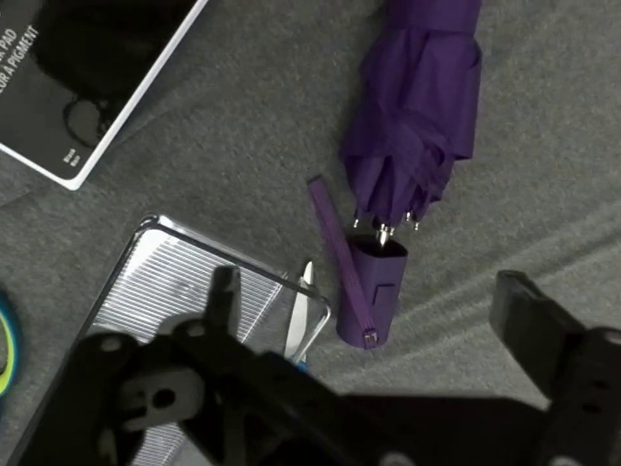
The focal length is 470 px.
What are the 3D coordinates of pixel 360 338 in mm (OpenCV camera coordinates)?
(35, 75, 340)

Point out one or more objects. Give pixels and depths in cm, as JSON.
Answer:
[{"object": "smooth handle", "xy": [389, 279], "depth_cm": 32.4}, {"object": "purple umbrella", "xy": [415, 103], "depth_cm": 24.6}]

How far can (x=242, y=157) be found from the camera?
0.296m

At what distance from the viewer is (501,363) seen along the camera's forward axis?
45.1cm

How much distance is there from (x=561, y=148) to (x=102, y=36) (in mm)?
323

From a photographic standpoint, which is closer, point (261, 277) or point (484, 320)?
point (261, 277)

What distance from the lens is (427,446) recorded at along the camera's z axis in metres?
0.079

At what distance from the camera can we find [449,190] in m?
0.352

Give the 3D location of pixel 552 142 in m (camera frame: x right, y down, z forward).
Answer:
(0.178, -0.067, 0.362)

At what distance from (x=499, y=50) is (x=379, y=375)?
26.7cm

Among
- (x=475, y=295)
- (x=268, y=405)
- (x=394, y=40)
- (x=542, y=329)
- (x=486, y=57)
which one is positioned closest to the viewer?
(x=268, y=405)

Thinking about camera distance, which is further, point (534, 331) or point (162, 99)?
point (162, 99)

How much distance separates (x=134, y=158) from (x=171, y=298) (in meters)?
0.100

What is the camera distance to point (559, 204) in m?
0.388

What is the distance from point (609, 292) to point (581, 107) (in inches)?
7.51

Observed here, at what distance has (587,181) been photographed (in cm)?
38.7

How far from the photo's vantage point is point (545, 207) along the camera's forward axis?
0.386 m

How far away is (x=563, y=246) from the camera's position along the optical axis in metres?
0.408
